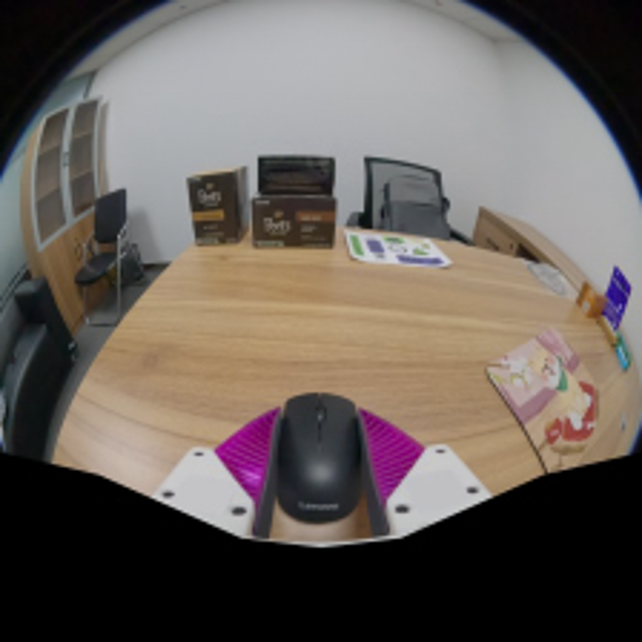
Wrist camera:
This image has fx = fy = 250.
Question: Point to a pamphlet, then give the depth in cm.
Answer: x=396, y=250, 45.8 centimeters

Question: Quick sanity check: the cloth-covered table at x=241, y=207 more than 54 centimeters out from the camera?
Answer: not in the image

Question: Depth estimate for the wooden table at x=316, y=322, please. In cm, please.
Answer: ~29.1 centimeters

